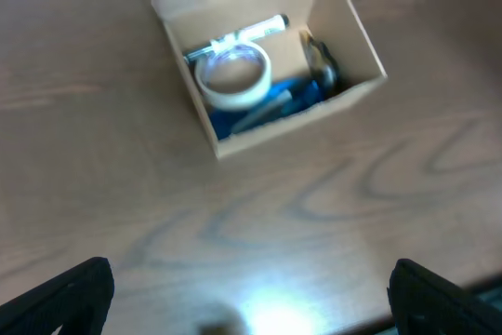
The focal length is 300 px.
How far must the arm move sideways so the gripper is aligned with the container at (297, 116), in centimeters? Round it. 5 cm to the right
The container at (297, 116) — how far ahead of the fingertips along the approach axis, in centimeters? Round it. 24 cm
